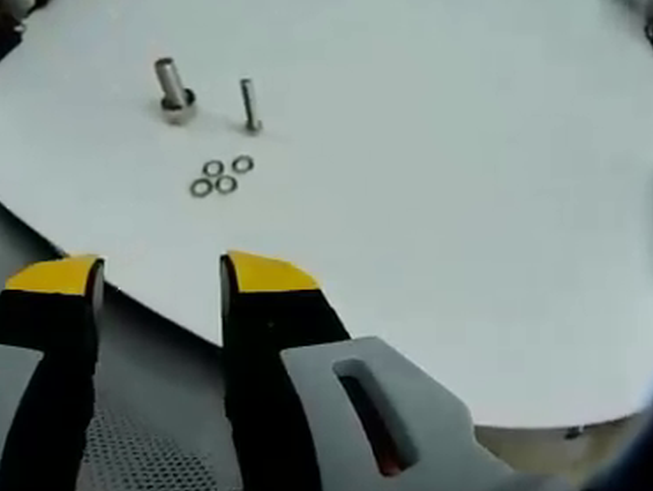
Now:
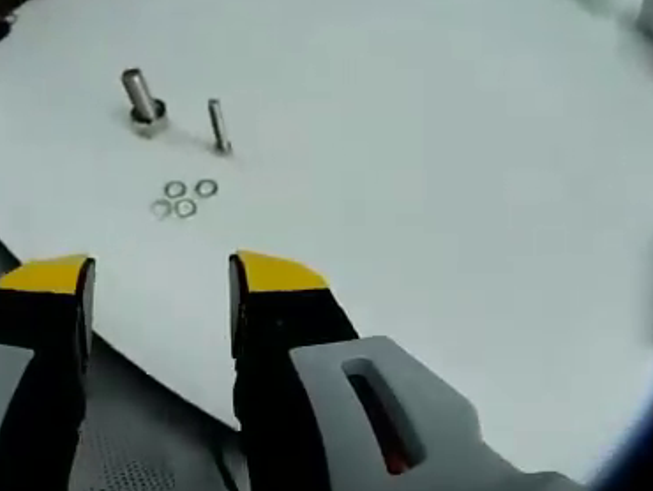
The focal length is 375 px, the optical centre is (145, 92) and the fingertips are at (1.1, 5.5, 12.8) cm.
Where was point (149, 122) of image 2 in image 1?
[180, 109]
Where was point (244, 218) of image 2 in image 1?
[281, 189]
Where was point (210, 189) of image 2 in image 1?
[246, 165]
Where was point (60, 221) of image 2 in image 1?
[98, 209]
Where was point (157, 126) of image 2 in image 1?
[188, 113]
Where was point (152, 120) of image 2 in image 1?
[183, 107]
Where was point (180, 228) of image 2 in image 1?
[221, 204]
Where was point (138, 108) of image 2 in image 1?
[169, 97]
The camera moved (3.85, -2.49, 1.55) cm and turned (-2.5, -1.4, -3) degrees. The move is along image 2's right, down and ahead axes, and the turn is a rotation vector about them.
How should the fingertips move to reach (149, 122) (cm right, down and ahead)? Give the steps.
Match in image 1: (180, 109)
Lens distortion: small
Without the rotation = (180, 109) rotated by (2.5, 1.4, 3) degrees = (189, 95)
Disparity in x = 189 - 149 = 40 px
Pixels from centre = 189 - 145 = 44 px
Depth = (focal length × move right - pixels from centre × move ahead) / disparity = (375 × 3.85 - 44 × 1.55) / 40 = (1443.75 - 68.2) / 40 = 1375.55 / 40 = 34.4 cm
Right of the camera = (x - centre x) × depth / focal length = (149 - 145) × 34.4 / 375 = 0.4 cm
Down from the camera = (y - centre y) × depth / focal length = (122 - 92) × 34.4 / 375 = 2.8 cm
From the fingertips = (right, down, depth) - fingertips = (0.4, 2.8, 34.4) - (1.1, 5.5, 12.8) = (-0.7, -2.7, 21.6) cm
Is that point where the fingertips would close? no
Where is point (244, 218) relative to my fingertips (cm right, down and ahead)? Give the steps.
Match in image 1: (281, 189)
Lens distortion: too large to triangulate
Depth ≈ 26.5 cm
Right of the camera ≈ 7.4 cm
Down from the camera ≈ 9.5 cm
From the fingertips = (right, down, depth) - fingertips = (7.4, 9.5, 26.5) - (1.1, 5.5, 12.8) = (6.3, 4.0, 13.7) cm
Is that point where the fingertips would close? no
